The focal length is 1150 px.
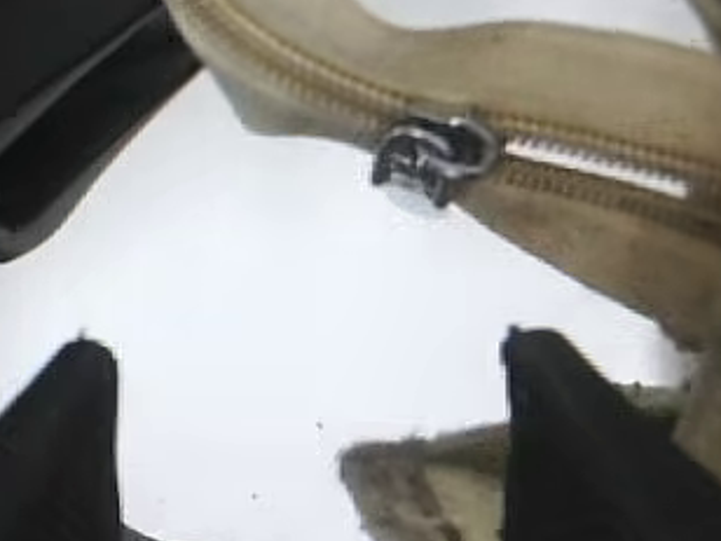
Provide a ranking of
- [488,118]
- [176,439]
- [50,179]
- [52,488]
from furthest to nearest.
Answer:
[176,439]
[50,179]
[488,118]
[52,488]

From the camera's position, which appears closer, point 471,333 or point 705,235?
point 705,235

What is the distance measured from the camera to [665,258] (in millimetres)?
144

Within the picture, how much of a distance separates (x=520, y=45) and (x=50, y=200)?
70 mm

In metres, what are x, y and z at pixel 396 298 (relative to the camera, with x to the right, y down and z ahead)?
(0.011, 0.009, 0.360)

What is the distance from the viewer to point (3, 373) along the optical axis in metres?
0.45

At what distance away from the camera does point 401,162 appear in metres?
0.14

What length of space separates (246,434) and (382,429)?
2.10 inches

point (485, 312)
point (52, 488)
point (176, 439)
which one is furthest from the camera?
point (176, 439)

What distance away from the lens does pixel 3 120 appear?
13.8 centimetres

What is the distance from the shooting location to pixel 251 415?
0.40 m

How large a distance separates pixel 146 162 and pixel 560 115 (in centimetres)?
27.9

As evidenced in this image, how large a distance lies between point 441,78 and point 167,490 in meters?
0.32

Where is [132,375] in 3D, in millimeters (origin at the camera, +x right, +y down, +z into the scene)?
(-83, 38, 418)

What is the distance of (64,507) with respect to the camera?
97 mm

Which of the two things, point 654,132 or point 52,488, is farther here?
point 654,132

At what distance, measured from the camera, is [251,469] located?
40.2 cm

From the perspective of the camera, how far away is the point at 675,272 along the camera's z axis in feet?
0.48

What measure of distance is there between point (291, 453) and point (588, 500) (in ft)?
1.01

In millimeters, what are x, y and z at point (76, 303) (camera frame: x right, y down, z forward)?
(-105, 12, 422)

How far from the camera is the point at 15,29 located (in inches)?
5.49

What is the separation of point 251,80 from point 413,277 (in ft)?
0.73

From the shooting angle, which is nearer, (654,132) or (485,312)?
(654,132)
